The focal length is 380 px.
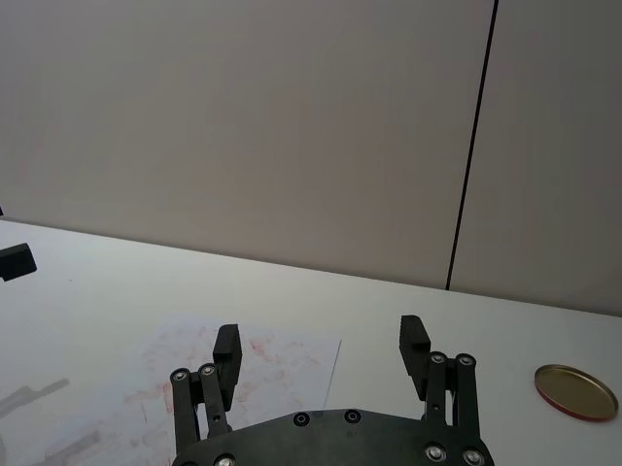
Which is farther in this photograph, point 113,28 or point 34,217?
point 34,217

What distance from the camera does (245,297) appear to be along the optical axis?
18.79 inches

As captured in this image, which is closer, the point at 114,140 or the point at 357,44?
the point at 357,44

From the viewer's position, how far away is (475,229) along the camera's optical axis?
1.696 ft

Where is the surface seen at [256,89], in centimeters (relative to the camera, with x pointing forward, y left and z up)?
(49.8, 7.4, 18.8)

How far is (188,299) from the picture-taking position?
467 millimetres

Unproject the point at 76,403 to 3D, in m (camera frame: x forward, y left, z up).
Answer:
(0.321, 0.201, -0.145)

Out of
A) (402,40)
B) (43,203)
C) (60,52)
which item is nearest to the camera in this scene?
(402,40)

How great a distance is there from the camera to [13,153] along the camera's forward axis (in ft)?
2.057

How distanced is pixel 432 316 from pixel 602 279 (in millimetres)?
239

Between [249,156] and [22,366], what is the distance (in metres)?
0.354

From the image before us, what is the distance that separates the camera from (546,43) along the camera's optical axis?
40.0cm

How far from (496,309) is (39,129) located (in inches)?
28.44

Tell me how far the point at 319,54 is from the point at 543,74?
253mm

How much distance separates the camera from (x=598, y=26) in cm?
38.3

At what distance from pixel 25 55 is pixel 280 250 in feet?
1.533

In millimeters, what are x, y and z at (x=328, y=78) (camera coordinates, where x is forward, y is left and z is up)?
(472, -19, 192)

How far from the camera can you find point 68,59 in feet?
1.762

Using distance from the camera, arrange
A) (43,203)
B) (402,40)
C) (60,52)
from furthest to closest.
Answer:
(43,203)
(60,52)
(402,40)

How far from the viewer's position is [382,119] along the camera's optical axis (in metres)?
0.479

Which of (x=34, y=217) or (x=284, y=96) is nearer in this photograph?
(x=284, y=96)

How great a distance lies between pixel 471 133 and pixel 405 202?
4.78 inches

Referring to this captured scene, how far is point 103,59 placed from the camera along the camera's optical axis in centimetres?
52.6
